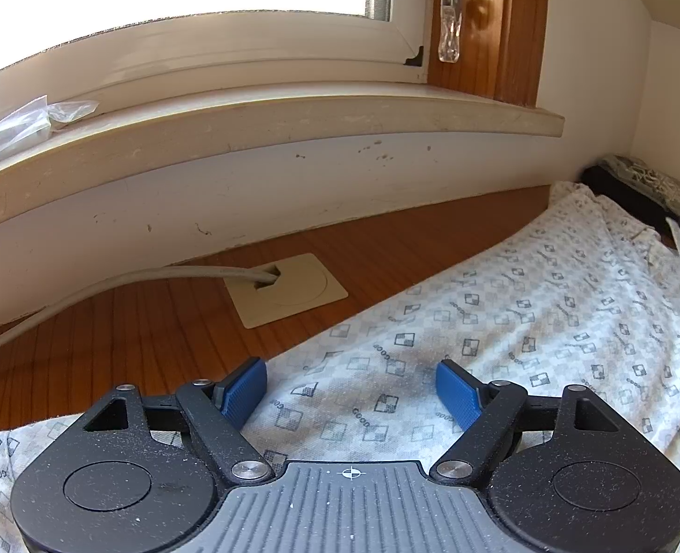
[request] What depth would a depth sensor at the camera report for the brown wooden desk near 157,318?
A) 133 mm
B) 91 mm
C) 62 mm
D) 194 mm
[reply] D
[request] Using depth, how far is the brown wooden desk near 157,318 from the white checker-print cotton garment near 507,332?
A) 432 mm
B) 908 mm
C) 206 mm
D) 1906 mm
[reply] C
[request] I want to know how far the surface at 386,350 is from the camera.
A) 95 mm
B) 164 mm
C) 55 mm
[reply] B
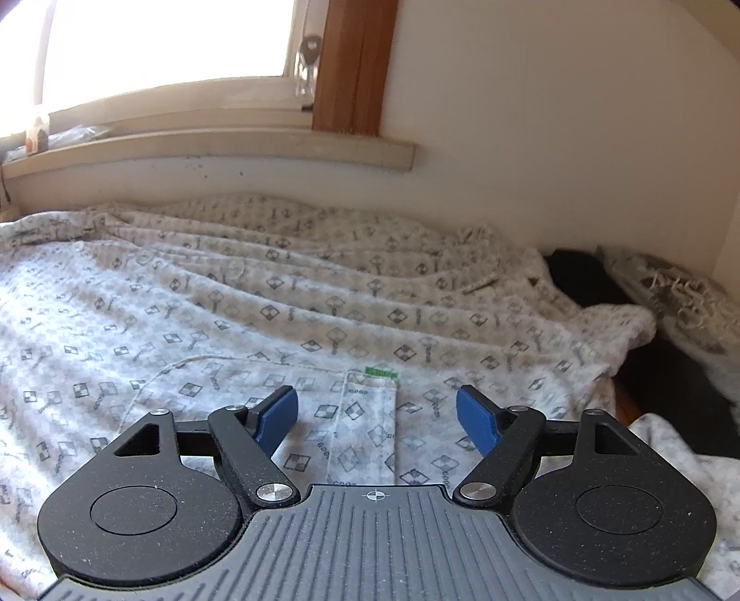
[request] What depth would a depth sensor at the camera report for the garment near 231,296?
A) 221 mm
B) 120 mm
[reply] A
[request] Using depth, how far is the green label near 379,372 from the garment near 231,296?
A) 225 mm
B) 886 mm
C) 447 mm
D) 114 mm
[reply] D
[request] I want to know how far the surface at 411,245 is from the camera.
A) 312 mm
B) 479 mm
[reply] A
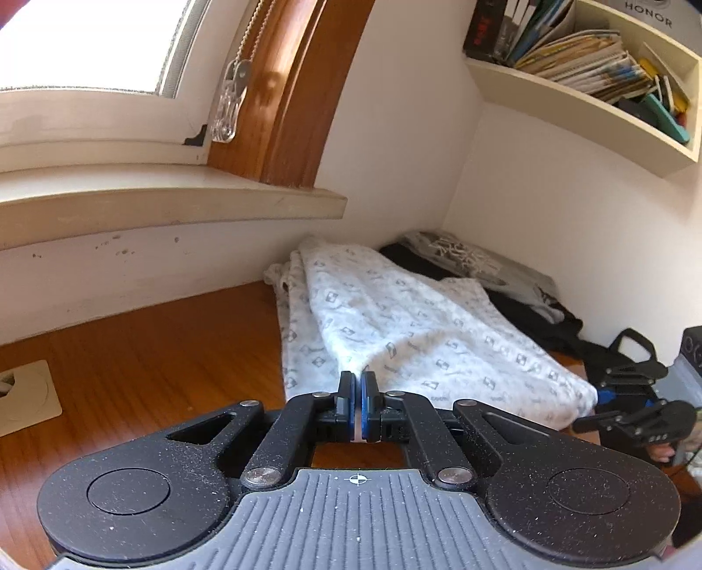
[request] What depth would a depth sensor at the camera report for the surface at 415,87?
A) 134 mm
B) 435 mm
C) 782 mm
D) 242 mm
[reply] B
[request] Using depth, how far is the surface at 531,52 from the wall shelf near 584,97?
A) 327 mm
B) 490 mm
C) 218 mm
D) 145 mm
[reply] D
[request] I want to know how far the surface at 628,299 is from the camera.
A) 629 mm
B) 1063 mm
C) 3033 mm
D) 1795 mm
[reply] A
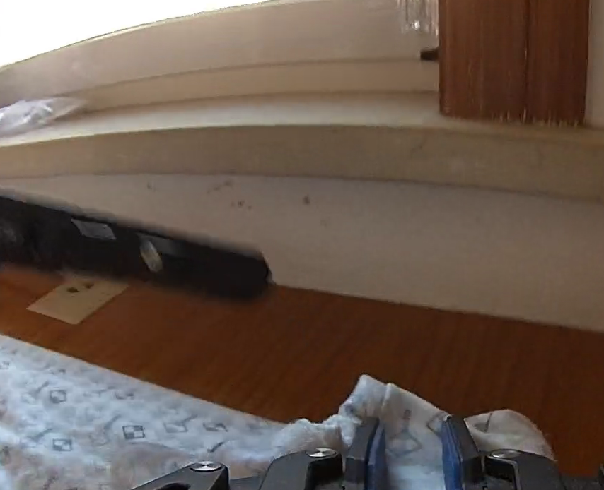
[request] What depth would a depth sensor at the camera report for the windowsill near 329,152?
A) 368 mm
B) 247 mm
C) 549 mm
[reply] B
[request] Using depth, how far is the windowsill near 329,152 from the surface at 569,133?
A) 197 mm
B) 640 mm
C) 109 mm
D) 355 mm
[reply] C
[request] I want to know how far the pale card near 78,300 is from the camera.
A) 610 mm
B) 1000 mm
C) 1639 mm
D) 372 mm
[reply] D
